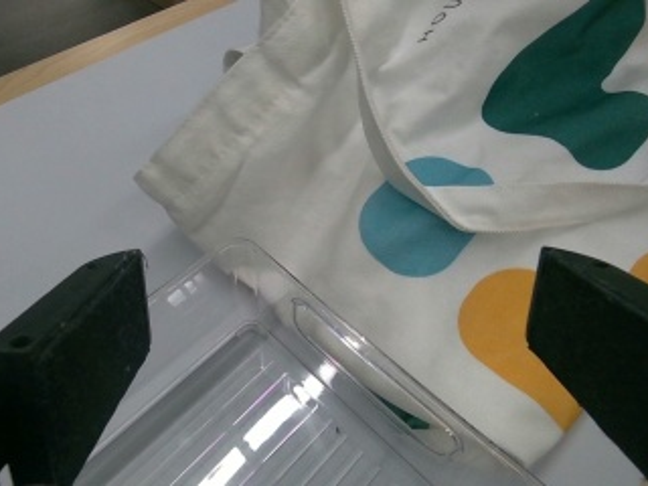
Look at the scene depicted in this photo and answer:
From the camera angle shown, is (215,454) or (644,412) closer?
(644,412)

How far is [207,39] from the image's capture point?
1.408 feet

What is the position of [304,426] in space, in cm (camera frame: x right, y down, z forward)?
(-1.0, 9.0, 21.6)

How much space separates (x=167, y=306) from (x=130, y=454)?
80mm

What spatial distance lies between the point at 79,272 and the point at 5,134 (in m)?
0.342

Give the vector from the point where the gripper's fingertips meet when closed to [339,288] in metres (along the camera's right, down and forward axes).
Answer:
(0.007, 0.016, 0.117)

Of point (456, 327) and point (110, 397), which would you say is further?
point (456, 327)

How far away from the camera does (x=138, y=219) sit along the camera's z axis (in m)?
0.288

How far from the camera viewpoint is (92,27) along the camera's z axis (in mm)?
1542

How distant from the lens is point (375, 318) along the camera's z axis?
0.713 feet

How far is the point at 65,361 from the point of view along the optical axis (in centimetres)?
6.2

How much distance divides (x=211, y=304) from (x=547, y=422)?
0.176 meters

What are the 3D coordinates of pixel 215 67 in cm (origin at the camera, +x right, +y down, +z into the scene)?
(-10.1, -16.3, 40.1)

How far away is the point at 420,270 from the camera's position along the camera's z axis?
0.225m

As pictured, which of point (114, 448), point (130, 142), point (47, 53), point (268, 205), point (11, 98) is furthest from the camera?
point (47, 53)

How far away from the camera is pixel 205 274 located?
0.266 metres

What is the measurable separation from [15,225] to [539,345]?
314 millimetres

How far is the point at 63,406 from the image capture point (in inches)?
2.43

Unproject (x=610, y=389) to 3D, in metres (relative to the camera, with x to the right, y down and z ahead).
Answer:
(0.049, 0.025, 0.079)

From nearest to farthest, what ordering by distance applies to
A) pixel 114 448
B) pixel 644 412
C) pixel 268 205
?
pixel 644 412
pixel 114 448
pixel 268 205

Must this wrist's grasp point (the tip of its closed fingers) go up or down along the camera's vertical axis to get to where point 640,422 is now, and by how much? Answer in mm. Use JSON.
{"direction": "down", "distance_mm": 21}

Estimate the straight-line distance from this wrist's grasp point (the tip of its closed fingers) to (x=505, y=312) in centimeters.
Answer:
13.1

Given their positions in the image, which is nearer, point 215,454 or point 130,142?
point 215,454

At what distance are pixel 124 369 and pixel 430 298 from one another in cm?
16.3

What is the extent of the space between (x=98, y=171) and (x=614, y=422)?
330mm

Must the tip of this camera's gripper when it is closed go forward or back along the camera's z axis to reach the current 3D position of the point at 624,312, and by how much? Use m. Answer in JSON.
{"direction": "back", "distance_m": 0.039}

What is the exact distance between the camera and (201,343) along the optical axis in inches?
9.38
